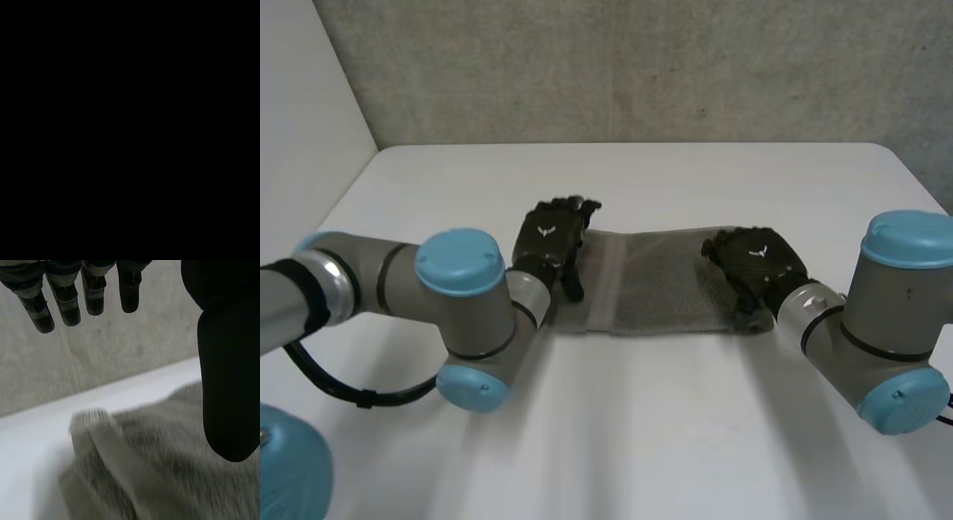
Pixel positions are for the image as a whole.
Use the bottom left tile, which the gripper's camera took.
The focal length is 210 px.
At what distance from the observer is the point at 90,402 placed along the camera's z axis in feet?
1.730

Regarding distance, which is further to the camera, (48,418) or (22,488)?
(48,418)

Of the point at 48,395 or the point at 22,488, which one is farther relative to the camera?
the point at 48,395

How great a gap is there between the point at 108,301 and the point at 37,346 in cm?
23.1

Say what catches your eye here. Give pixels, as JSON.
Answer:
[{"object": "towel", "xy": [180, 477]}]

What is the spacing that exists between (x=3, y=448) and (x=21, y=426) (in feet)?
0.246

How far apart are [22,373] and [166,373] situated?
38.8 centimetres

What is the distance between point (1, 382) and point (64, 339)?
183 millimetres

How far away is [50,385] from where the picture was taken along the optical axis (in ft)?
1.852

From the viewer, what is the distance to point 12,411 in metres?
0.532

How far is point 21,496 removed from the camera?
0.288 meters

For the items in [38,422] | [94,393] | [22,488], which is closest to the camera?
[22,488]

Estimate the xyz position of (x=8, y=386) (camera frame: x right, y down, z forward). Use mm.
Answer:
(-294, -7, 525)

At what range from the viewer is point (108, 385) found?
0.620 meters

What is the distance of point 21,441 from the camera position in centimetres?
40.8

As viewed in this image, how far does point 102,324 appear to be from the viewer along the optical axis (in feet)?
1.981

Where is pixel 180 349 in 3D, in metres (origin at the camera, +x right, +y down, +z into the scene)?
(0.174, -0.139, 0.725)

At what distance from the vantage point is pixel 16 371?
528mm
